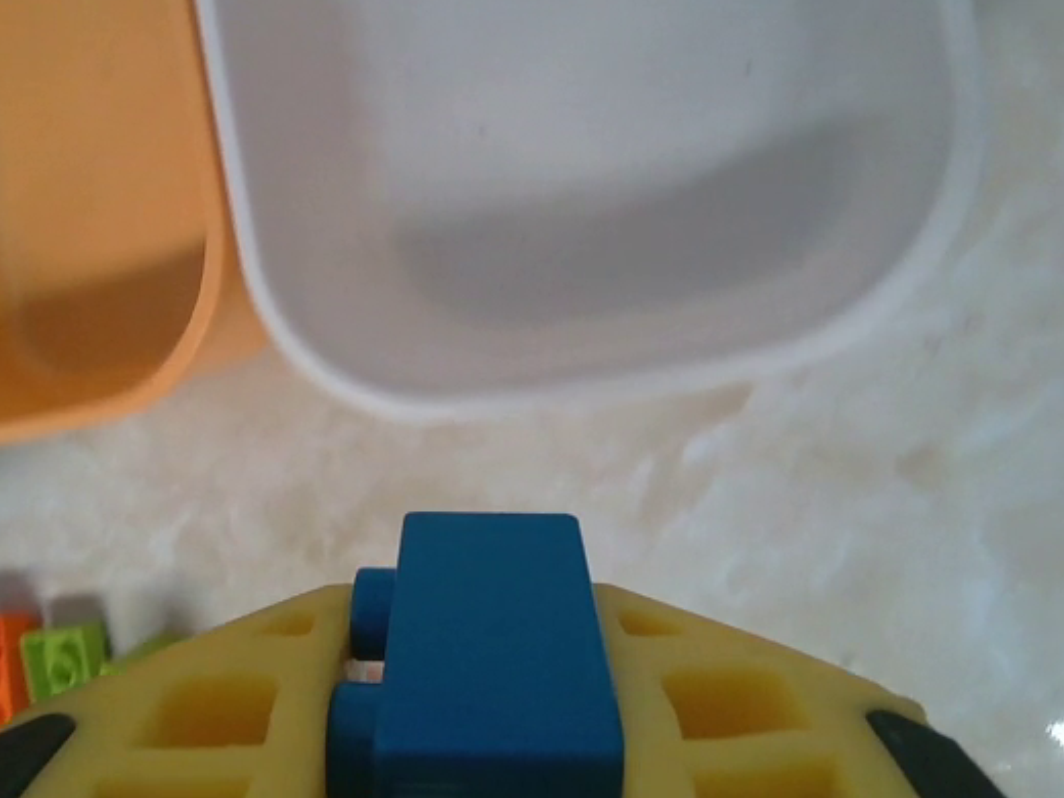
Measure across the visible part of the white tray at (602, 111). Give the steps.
Physical span ~ 16.5 cm
Edges: (217, 120), (981, 120)
Apparent span = 981 - 217 = 764 px
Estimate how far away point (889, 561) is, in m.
0.211
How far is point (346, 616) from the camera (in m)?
0.083
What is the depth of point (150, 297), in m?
0.291
